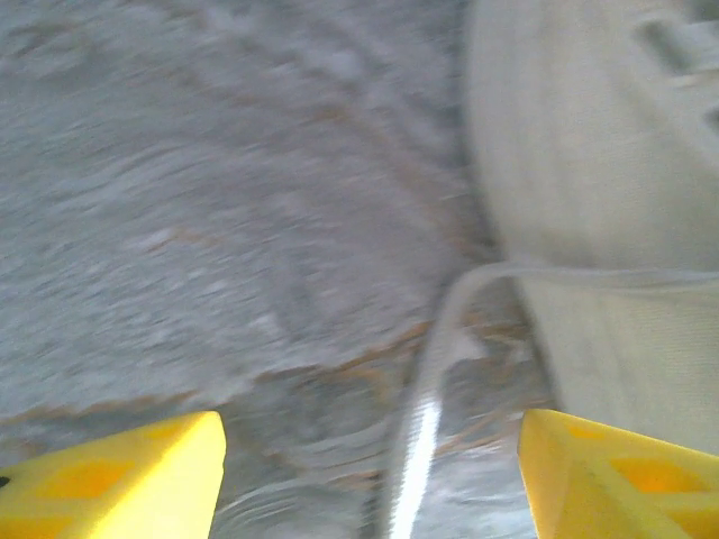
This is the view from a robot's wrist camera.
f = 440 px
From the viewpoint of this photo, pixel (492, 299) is 16.1 cm away.
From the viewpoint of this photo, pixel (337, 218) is 14.9 cm away.
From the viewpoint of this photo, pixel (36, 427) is 12.8 cm away.
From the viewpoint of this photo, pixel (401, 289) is 15.3 cm away.
